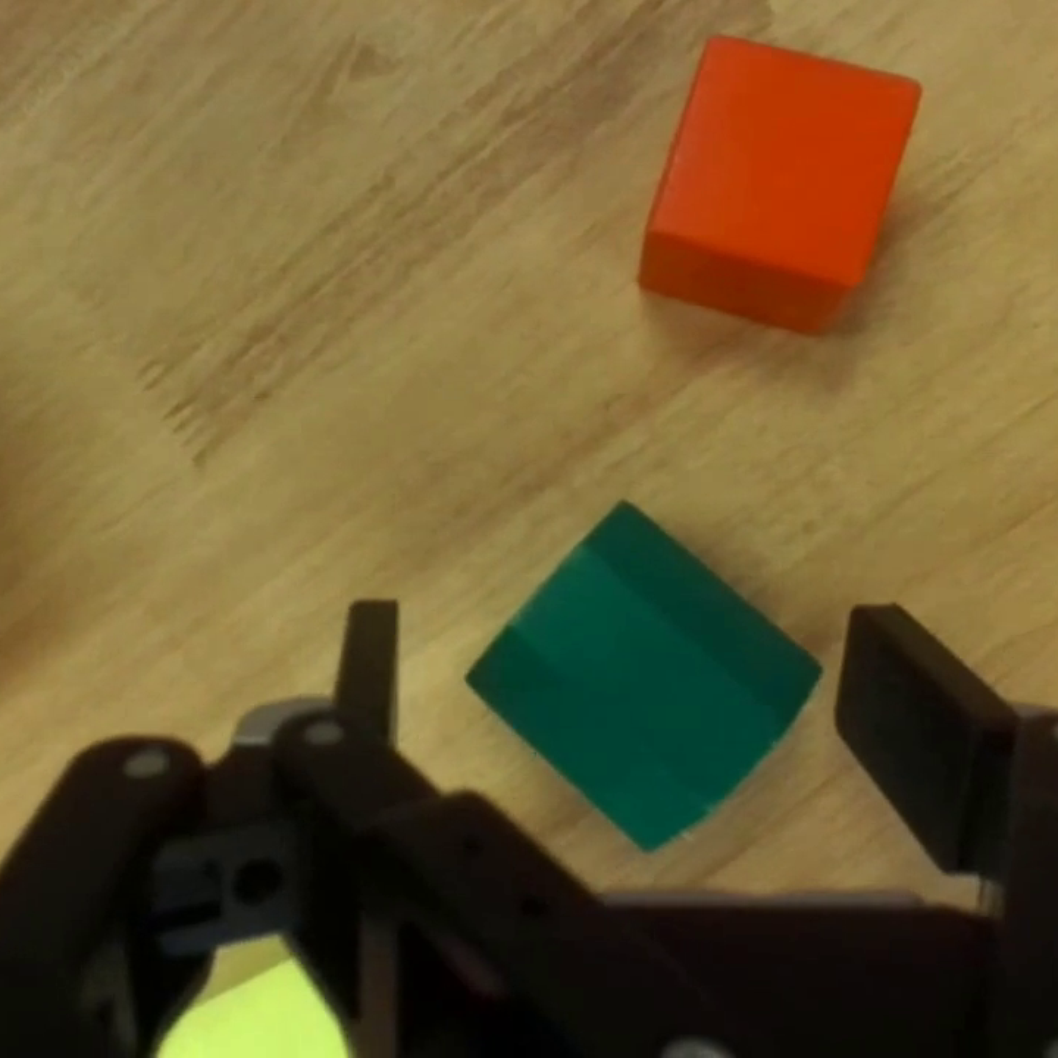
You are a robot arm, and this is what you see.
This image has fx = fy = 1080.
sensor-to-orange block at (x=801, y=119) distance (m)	0.158
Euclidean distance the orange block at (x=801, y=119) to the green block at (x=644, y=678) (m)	0.085
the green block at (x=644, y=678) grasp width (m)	0.037
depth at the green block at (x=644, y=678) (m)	0.147
